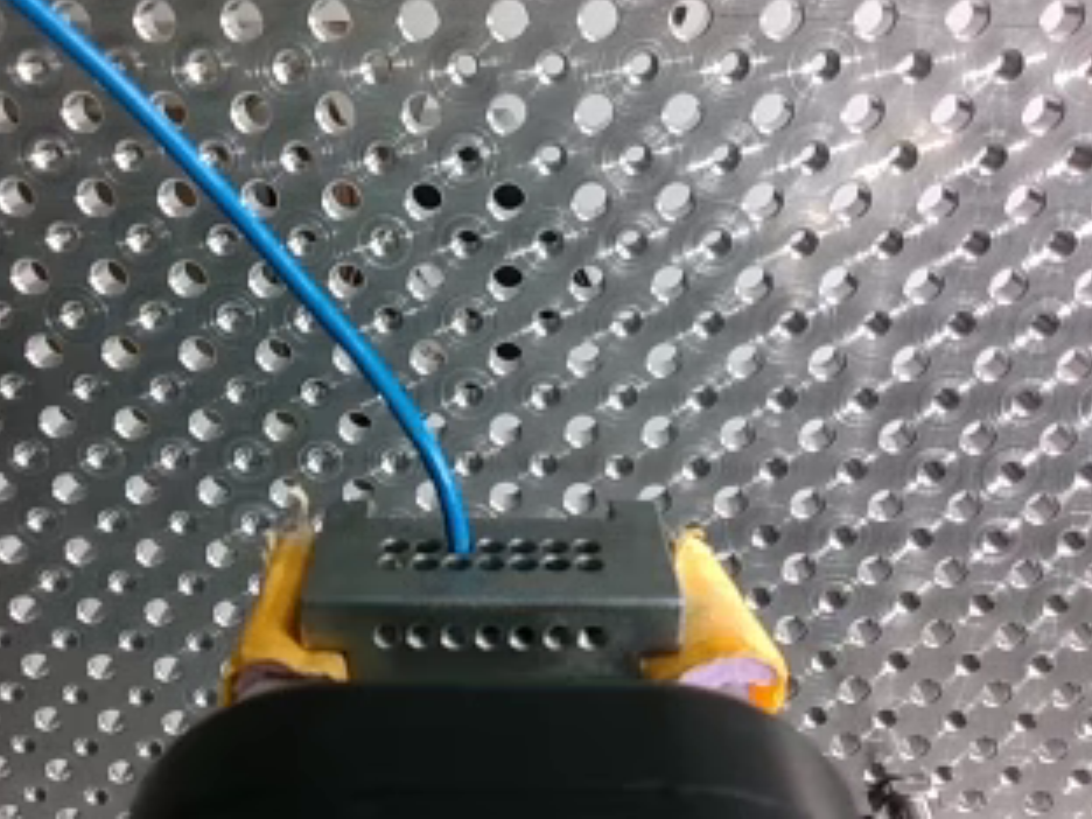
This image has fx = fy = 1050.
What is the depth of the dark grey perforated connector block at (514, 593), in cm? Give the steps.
Actual span ~ 3.9 cm
Opposite edges: (306, 593), (677, 593)
Span in pixels = 677 - 306 = 371 px
Depth = focal length * actual span / span in pixels = 1050 * 3.9 / 371 = 11.0 cm
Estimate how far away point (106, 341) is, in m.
0.275
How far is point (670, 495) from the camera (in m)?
0.284
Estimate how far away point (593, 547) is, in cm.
11.9
